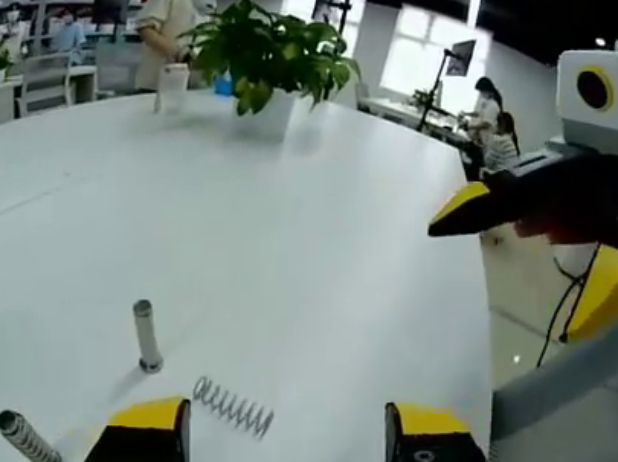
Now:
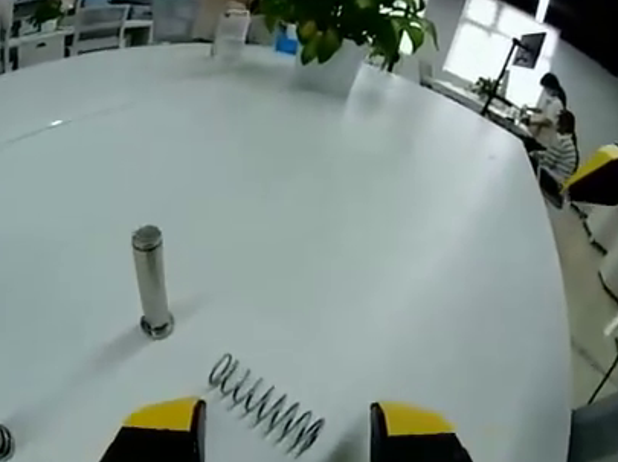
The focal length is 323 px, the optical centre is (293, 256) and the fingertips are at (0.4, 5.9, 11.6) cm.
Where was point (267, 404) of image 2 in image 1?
[233, 407]
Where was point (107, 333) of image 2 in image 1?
[116, 373]
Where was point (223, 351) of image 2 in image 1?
[201, 374]
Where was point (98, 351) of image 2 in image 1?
[112, 387]
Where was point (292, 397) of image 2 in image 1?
[250, 401]
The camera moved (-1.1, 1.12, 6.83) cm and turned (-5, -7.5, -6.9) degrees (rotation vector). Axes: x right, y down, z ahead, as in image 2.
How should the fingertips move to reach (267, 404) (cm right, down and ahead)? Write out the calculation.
Match in image 1: (233, 407)
Lens distortion: too large to triangulate
Depth by eye: about 13.0 cm
Right of the camera: about -1.1 cm
Down from the camera: about 6.5 cm
Offset = (right, down, depth) - fingertips = (-1.1, 6.5, 13.0) - (0.4, 5.9, 11.6) = (-1.5, 0.6, 1.4) cm
Would closing now pinch that exact spot? maybe
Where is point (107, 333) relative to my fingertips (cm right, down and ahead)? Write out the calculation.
Match in image 1: (116, 373)
Lens distortion: too large to triangulate
Depth by eye: about 13.5 cm
Right of the camera: about -9.0 cm
Down from the camera: about 3.7 cm
Offset = (right, down, depth) - fingertips = (-9.0, 3.7, 13.5) - (0.4, 5.9, 11.6) = (-9.4, -2.2, 1.9) cm
Would closing now pinch that exact spot? no
